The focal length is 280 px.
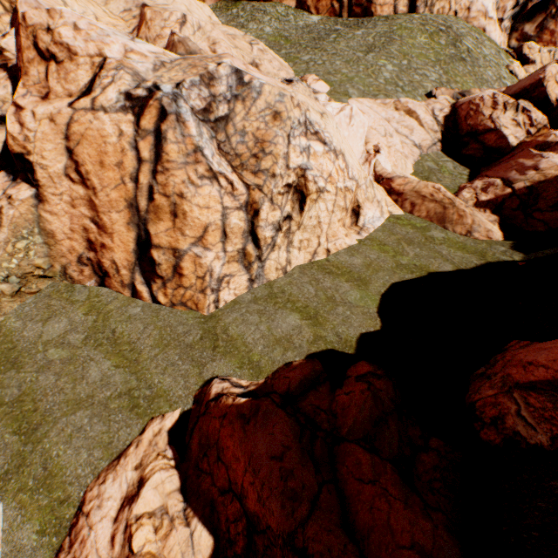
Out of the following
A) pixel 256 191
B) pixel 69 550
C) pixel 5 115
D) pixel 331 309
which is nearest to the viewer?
pixel 69 550

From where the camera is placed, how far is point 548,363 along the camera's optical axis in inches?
287

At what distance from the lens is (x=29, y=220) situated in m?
10.9

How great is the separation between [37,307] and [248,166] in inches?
402

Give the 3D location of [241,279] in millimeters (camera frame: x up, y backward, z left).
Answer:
(-19, -11891, 1616)

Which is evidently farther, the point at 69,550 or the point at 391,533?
the point at 69,550

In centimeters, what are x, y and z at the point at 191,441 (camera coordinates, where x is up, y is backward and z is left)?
(-472, -810, 254)

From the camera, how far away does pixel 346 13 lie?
37.6 metres

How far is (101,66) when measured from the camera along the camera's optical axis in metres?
10.5

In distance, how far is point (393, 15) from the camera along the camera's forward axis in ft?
123

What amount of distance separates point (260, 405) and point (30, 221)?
1128 centimetres

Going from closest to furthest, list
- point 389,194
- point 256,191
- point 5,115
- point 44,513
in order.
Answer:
point 44,513 → point 256,191 → point 5,115 → point 389,194

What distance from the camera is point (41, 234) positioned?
11.3 m

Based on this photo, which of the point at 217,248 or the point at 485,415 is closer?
the point at 485,415

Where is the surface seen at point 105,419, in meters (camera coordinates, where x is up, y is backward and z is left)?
(-4.28, -8.48, 5.29)

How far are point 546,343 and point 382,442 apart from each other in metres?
5.73

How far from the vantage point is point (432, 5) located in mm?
39062

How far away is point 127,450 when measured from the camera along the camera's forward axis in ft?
25.8

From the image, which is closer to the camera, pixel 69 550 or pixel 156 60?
pixel 69 550

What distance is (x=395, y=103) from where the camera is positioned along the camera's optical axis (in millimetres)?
23141

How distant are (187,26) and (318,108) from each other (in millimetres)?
16162

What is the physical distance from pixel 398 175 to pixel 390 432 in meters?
15.5

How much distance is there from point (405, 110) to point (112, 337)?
86.4 ft
